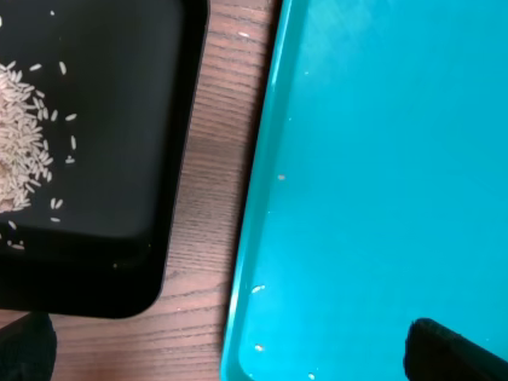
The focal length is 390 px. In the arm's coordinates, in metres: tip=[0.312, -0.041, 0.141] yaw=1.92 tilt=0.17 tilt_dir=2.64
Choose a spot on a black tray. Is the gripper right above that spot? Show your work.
Black tray: pixel (125, 30)
Spot straight below the gripper: (199, 167)
Error right in the image: about -0.037 m
Error up in the image: about 0.075 m
Image right, in the arm's axes = (cos(yaw), sin(yaw)) = (cos(1.92), sin(1.92)) = (-0.342, 0.940)
Image up, in the arm's axes = (-sin(yaw), cos(yaw)) = (-0.940, -0.342)
Move = error right * image right + error up * image up = -0.037 * (-0.342, 0.940) + 0.075 * (-0.940, -0.342) = (-0.058, -0.060) m
New position = tip + move = (0.312, -0.041) + (-0.058, -0.060) = (0.254, -0.101) m
Distance to move = sqrt((-0.058)^2 + (-0.060)^2) = 0.083 m
Lined up (within 0.02 m)? 0.083 >= 0.02, so no
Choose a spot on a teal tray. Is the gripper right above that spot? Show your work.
Teal tray: pixel (431, 212)
Spot straight below the gripper: (199, 167)
Error right in the image: about 0.153 m
Error up in the image: about -0.035 m
Image right, in the arm's axes = (cos(yaw), sin(yaw)) = (cos(1.92), sin(1.92)) = (-0.342, 0.940)
Image up, in the arm's axes = (-sin(yaw), cos(yaw)) = (-0.940, -0.342)
Move = error right * image right + error up * image up = 0.153 * (-0.342, 0.940) + (-0.035) * (-0.940, -0.342) = (-0.019, 0.156) m
New position = tip + move = (0.312, -0.041) + (-0.019, 0.156) = (0.293, 0.115) m
Distance to move = sqrt((-0.019)^2 + 0.156^2) = 0.157 m
Lined up (within 0.02 m)? 0.157 >= 0.02, so no
